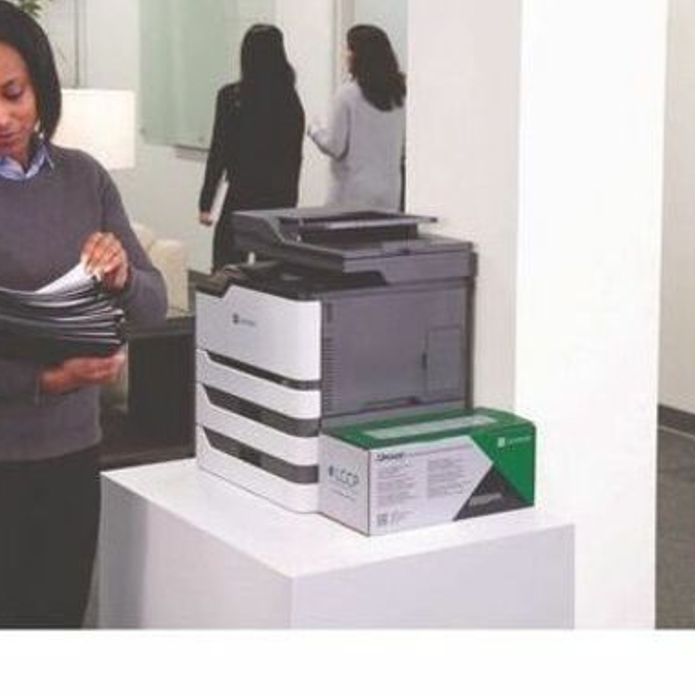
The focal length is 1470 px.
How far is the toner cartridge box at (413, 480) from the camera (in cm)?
194.3
